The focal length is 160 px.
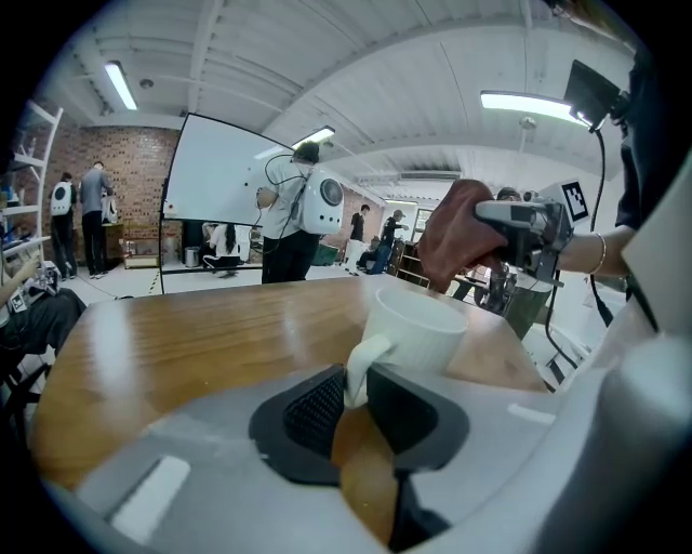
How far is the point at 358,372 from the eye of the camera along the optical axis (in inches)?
3.82

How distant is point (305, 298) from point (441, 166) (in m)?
3.82

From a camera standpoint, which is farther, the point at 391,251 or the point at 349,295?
the point at 391,251

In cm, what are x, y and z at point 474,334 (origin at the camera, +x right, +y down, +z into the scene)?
(28.5, 12.6, 31.2)

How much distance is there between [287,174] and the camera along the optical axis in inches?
28.25

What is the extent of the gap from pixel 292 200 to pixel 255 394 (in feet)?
2.93

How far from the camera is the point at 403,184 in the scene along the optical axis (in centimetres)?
375.5

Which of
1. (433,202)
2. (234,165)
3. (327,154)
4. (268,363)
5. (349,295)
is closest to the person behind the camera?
(268,363)

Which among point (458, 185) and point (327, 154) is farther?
point (327, 154)

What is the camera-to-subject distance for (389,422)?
0.07 metres

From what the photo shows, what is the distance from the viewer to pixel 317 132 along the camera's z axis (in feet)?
6.34

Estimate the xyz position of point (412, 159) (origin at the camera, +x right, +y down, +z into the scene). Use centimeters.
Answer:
(127.1, -245.4, 275.0)

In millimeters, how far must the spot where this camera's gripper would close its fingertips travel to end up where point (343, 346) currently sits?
109

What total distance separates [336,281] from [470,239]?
1.256 ft

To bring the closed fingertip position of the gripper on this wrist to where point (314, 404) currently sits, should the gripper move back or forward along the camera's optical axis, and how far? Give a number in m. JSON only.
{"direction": "back", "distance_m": 0.040}

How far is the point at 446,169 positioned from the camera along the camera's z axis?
106.29 inches

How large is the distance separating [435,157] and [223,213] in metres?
3.47

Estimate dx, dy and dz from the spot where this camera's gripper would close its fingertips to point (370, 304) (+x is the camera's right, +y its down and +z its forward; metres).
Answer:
(0.041, 0.005, 0.272)

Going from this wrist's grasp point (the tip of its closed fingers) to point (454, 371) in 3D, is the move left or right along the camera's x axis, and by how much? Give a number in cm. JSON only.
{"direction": "right", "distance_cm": 13.8}

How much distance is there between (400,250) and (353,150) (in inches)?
89.83

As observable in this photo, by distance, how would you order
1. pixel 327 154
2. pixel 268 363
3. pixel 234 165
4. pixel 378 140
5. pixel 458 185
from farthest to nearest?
pixel 327 154 → pixel 378 140 → pixel 234 165 → pixel 458 185 → pixel 268 363

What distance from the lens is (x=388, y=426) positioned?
2.99 inches

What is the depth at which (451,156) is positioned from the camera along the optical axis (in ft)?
7.34

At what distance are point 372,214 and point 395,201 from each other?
32.81 inches

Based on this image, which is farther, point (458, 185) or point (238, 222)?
point (238, 222)

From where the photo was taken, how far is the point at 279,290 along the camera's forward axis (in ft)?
1.13

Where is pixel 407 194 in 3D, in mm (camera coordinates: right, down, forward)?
(1726, -2600, 4442)
